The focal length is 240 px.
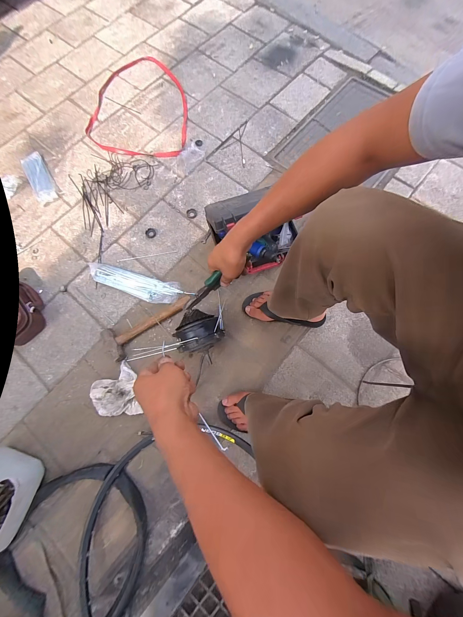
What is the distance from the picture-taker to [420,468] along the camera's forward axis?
0.818ft

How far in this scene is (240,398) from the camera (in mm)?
704

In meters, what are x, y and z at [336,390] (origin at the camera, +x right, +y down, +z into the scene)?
(0.329, 0.256, 0.742)

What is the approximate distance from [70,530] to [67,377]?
0.407m

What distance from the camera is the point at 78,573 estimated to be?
24.01 inches

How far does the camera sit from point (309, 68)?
3.522 ft

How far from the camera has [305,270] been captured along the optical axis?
1.356ft

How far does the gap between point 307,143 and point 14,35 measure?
4.825ft

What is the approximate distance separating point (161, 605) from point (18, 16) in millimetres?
2360

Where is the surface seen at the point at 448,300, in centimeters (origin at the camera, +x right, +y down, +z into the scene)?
(29.0, -1.0, 31.7)

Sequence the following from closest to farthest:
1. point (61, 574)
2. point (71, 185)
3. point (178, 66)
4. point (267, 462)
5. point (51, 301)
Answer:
1. point (267, 462)
2. point (61, 574)
3. point (51, 301)
4. point (71, 185)
5. point (178, 66)

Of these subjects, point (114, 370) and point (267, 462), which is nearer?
point (267, 462)

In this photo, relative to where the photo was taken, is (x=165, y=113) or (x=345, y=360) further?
(x=165, y=113)

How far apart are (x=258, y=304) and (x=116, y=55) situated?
134.9 cm

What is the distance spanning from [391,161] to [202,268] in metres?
0.640

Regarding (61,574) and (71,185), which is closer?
(61,574)

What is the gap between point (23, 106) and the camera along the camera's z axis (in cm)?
103.5

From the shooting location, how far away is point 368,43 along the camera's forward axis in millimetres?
1143

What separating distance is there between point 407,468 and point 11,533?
3.001 ft

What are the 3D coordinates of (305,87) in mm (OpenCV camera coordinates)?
(328, -981, 1056)

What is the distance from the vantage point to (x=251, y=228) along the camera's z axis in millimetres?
419

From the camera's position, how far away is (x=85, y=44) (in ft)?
3.581

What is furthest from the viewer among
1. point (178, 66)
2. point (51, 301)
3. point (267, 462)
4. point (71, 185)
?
point (178, 66)
